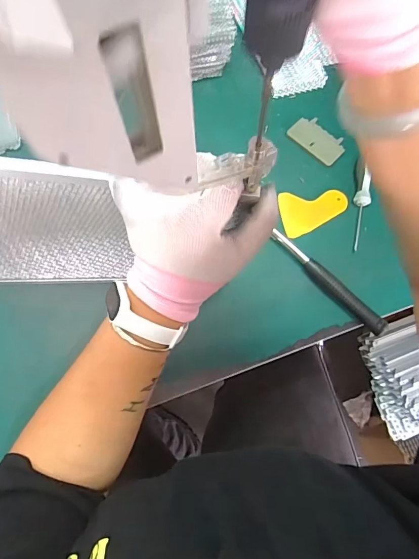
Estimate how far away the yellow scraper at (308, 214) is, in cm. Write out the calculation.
Opposite edges: (278, 206), (348, 206)
Actual size: about 10.0 cm
Apparent size = 348 - 278 = 70 px
Focal length: about 390 px
Depth = focal length * actual size / apparent size = 390 * 10.0 / 70 = 55.7 cm
